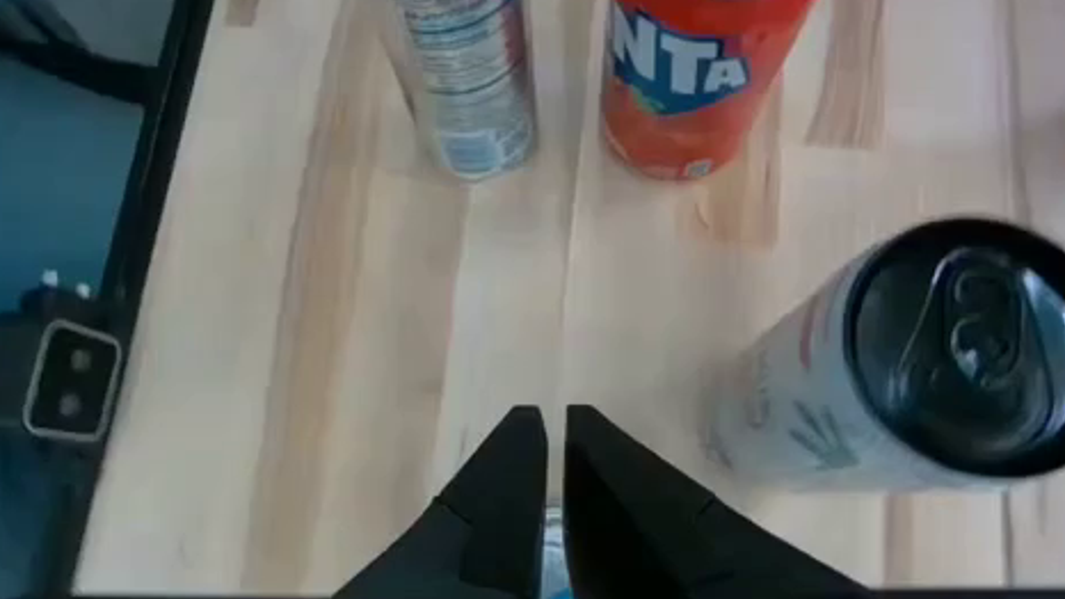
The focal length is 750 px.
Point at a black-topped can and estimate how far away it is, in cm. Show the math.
Pixel: (940, 376)
Endpoints: (919, 227), (919, 488)
Span in pixels = 488 - 227 = 261 px
Real span ≈ 5.4 cm
Distance from the camera = focal length · real span / span in pixels = 750 · 5.4 / 261 = 15.5 cm
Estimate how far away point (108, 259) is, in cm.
33.4
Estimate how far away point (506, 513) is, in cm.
7.2
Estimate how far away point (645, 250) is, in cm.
31.6
